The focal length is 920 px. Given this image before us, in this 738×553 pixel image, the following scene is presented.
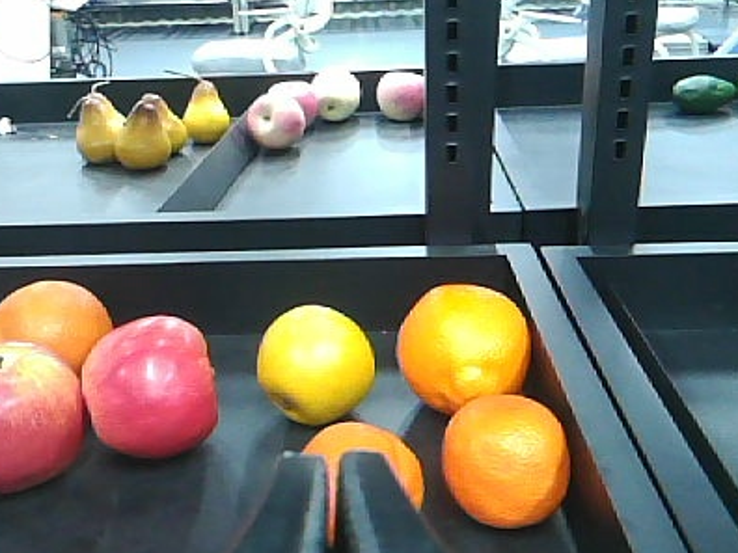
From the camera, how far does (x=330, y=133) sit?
4.562 ft

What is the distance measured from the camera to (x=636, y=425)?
52.4cm

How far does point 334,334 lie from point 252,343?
0.564 feet

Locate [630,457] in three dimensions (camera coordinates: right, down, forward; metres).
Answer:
(0.137, 0.095, 0.496)

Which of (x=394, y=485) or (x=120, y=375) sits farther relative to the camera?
(x=120, y=375)

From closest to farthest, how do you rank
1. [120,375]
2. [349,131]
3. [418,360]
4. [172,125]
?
[120,375] → [418,360] → [172,125] → [349,131]

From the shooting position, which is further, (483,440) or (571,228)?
(571,228)

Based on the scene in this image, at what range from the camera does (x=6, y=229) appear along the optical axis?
86.0 centimetres

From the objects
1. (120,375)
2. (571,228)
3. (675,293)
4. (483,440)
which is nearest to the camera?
(483,440)

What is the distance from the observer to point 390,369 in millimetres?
723

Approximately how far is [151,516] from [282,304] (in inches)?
10.09

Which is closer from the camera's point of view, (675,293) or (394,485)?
(394,485)

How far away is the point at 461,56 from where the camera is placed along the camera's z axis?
731 millimetres

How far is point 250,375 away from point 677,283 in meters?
0.348

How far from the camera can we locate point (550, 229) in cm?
84.9

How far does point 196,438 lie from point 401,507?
0.517 m

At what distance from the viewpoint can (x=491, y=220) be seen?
2.797 ft

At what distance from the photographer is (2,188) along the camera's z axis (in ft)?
3.868

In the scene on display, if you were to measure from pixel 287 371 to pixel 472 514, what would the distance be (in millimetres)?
157

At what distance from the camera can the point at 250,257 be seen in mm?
765

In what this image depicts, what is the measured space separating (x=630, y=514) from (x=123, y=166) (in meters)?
0.963

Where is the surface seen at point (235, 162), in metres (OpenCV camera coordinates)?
(-0.177, -0.150, 1.222)

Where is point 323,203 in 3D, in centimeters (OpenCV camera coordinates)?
(-5.5, -8.5, 109.5)
